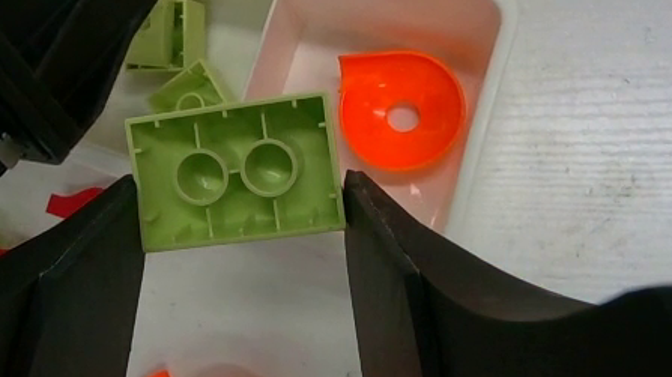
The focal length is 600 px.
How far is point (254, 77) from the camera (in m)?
0.234
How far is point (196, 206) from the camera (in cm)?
13.6
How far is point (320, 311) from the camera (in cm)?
24.2
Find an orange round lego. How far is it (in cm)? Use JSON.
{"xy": [382, 83], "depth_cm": 23.6}
